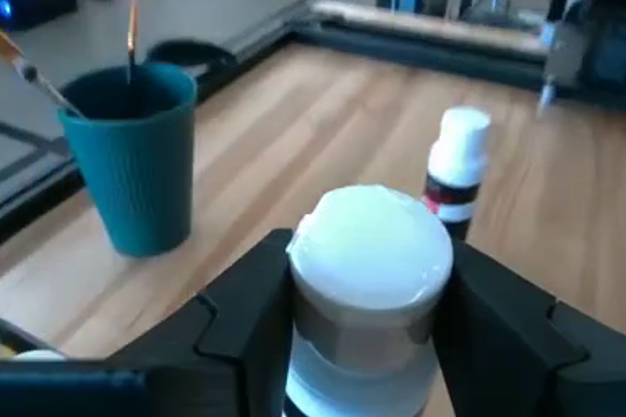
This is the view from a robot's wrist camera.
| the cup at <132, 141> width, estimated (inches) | 2.5 |
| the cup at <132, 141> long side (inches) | 4.6 |
